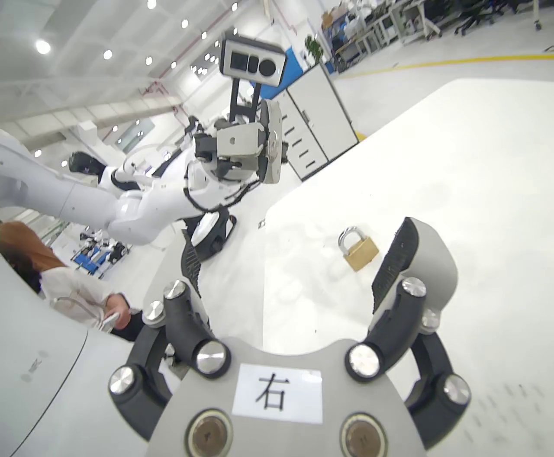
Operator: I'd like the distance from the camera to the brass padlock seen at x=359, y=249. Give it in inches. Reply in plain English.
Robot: Relative to the camera, the brass padlock seen at x=359, y=249 sits at a depth of 10.6 inches.
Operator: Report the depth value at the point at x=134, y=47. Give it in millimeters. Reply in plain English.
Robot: The point at x=134, y=47 is at a depth of 3998 millimeters.
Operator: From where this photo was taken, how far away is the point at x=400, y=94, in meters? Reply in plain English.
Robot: Relative to the camera, the point at x=400, y=94 sits at a depth of 2.442 meters.
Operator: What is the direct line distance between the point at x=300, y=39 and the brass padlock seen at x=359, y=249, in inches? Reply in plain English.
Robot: Measured in 3D, the distance from the point at x=300, y=39 to the brass padlock seen at x=359, y=249 is 265.4 inches.
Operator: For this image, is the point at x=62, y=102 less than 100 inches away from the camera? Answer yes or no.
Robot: no
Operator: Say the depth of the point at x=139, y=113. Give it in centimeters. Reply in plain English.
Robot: The depth of the point at x=139, y=113 is 505.2 centimeters.
